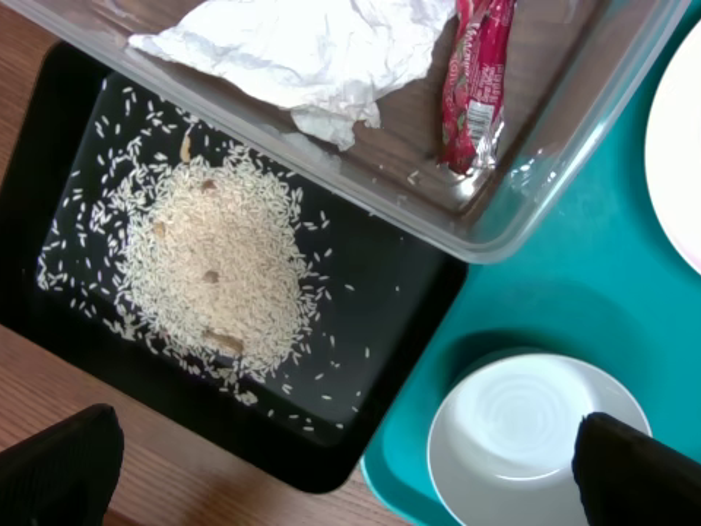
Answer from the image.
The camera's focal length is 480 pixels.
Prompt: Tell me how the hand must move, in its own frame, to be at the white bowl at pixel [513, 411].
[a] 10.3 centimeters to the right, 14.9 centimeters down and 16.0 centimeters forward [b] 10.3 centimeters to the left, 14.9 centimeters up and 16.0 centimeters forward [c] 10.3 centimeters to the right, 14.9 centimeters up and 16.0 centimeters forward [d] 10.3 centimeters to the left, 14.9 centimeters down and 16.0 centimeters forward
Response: a

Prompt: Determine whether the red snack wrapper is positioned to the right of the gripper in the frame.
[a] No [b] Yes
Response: b

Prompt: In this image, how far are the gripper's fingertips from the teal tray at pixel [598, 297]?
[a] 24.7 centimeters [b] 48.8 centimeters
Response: a

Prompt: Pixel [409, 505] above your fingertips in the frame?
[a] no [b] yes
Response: a

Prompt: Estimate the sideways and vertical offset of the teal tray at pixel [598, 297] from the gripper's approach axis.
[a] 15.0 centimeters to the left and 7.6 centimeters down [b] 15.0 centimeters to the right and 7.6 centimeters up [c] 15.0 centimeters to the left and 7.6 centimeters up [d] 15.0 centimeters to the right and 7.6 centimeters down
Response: d

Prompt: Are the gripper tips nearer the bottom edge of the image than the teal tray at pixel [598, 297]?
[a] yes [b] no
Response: a

